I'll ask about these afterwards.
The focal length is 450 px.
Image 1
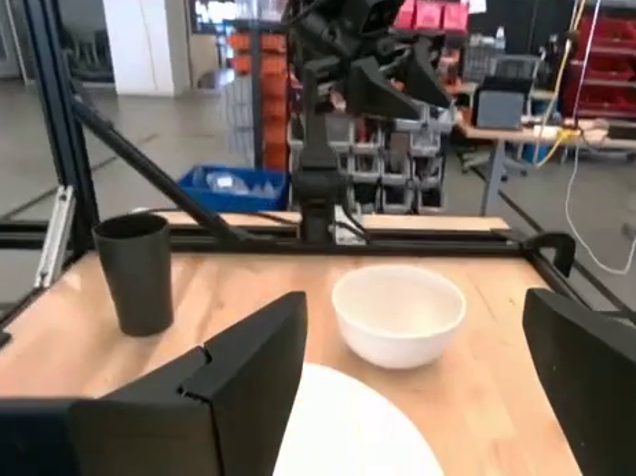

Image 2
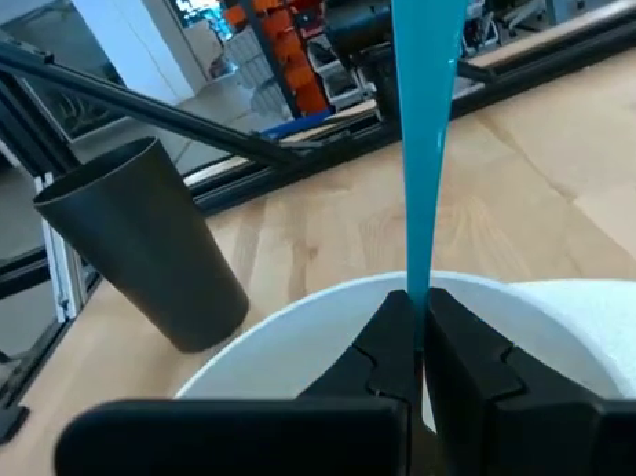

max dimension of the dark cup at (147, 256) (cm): 14.2
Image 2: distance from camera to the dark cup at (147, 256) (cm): 25.5
